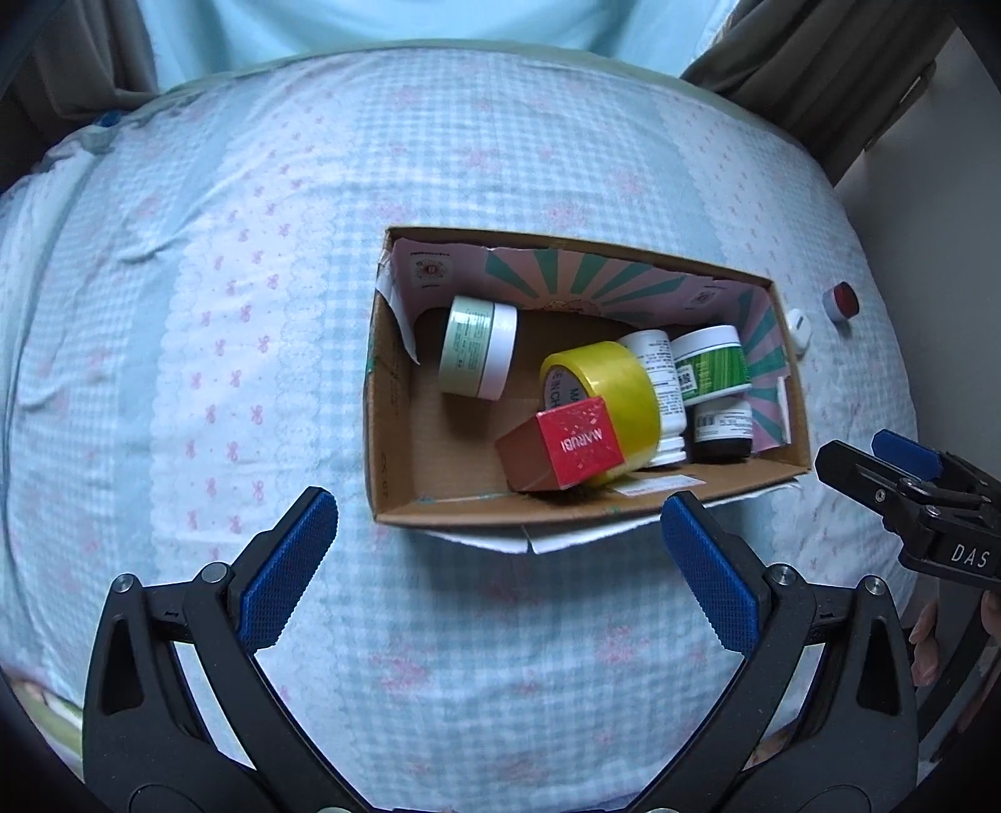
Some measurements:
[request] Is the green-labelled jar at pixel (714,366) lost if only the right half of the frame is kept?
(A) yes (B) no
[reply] B
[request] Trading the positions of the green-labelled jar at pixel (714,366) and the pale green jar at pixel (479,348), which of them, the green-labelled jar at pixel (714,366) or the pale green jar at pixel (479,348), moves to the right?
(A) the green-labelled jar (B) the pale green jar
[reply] B
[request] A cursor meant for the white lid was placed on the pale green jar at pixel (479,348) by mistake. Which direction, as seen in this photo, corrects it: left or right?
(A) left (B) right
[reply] B
